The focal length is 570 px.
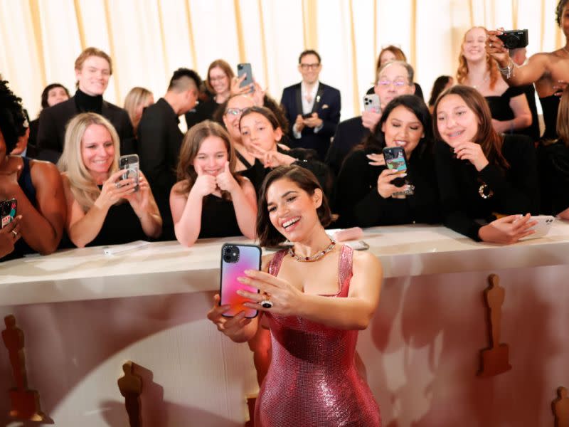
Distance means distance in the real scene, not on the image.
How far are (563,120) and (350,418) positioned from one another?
155 cm

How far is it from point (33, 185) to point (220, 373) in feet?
3.34

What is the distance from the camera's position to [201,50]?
563cm

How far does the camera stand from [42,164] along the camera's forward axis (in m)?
2.25

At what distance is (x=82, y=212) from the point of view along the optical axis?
7.57ft

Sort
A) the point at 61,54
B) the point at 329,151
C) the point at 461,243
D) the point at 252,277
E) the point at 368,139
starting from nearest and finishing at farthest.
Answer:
the point at 252,277 < the point at 461,243 < the point at 368,139 < the point at 329,151 < the point at 61,54

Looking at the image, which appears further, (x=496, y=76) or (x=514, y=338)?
(x=496, y=76)

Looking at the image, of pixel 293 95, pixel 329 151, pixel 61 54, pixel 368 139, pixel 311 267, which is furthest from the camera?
pixel 61 54

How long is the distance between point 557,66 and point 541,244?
1317mm

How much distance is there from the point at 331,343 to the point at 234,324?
27cm

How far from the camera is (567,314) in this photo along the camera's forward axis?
6.90ft

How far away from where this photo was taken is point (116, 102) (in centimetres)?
567

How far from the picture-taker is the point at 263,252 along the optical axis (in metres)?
2.07

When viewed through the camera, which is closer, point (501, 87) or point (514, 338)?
point (514, 338)

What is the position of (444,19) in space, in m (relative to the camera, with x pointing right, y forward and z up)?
(1.65, 5.81, 1.99)

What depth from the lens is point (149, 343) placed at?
2.07m

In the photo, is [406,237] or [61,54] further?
[61,54]

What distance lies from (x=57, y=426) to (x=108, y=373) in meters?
0.29

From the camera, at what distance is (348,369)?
5.09 ft

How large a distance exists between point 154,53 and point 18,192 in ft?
12.4

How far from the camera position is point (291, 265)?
1567mm

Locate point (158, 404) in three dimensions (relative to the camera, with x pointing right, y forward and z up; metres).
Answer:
(-0.47, 2.12, -0.71)

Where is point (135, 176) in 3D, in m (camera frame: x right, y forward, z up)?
(-0.57, 2.19, 0.14)
